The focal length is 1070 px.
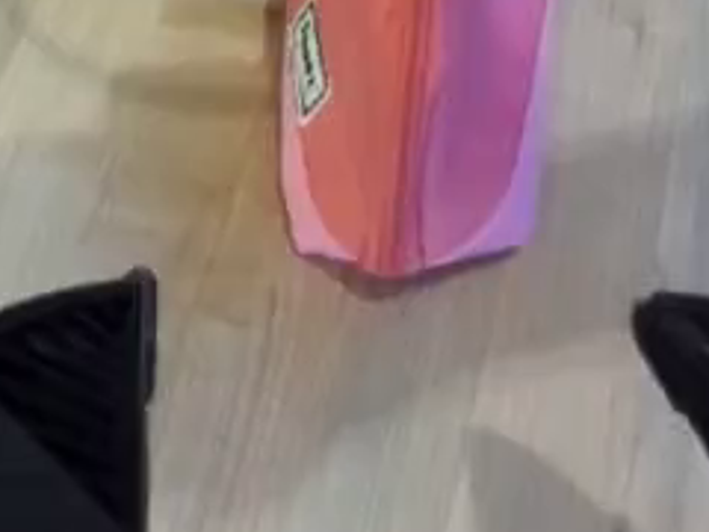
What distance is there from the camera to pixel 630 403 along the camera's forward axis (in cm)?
35.2

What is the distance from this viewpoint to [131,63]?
374 millimetres

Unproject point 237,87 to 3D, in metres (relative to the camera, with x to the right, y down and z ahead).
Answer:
(-0.041, -0.063, 0.376)

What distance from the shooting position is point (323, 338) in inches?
13.54

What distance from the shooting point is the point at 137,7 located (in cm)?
38.4

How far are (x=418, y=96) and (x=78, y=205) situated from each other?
12.3 cm

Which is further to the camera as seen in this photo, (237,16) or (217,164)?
(237,16)

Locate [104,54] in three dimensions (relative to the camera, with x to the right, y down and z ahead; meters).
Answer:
(-0.089, -0.076, 0.374)

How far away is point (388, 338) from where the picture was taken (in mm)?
347

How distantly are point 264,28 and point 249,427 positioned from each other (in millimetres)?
147

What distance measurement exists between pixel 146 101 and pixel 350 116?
89 mm

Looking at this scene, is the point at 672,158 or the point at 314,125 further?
the point at 672,158

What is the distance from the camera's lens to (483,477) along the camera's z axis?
1.099 ft

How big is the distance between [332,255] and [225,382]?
51mm

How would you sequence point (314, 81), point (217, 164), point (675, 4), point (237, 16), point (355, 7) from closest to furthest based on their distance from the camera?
point (355, 7), point (314, 81), point (217, 164), point (237, 16), point (675, 4)

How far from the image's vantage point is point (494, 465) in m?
0.337

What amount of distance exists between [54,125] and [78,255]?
5.0 centimetres

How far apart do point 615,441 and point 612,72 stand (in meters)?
0.134

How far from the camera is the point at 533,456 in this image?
0.340m

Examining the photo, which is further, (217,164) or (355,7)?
(217,164)

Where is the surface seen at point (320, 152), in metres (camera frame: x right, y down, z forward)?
(-0.011, -0.035, 0.330)

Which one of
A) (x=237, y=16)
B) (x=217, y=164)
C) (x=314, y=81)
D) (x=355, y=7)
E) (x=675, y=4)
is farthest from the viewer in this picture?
(x=675, y=4)

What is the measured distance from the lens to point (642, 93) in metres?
0.400
